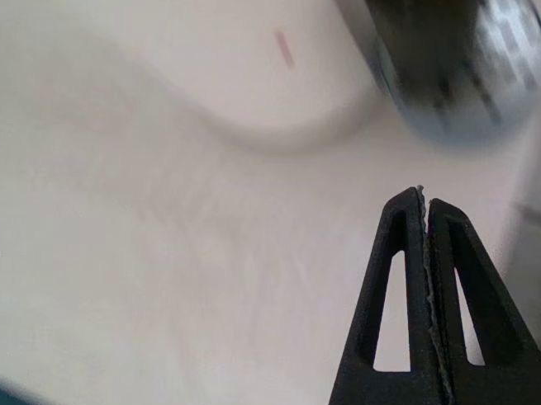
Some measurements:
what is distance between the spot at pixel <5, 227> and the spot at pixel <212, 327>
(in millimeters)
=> Just about 248 millimeters.
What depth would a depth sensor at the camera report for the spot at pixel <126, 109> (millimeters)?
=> Its depth is about 546 millimeters.
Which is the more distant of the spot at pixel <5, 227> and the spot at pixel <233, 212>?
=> The spot at pixel <5, 227>.
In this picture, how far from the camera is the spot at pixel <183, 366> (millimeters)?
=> Estimated at 459 millimeters.
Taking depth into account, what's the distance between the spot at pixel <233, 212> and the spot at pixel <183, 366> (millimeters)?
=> Best guess: 135 millimeters.
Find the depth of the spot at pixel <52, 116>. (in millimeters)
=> It's about 581 millimeters away.
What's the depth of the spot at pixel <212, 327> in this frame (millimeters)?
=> The spot at pixel <212, 327> sits about 457 millimeters away.
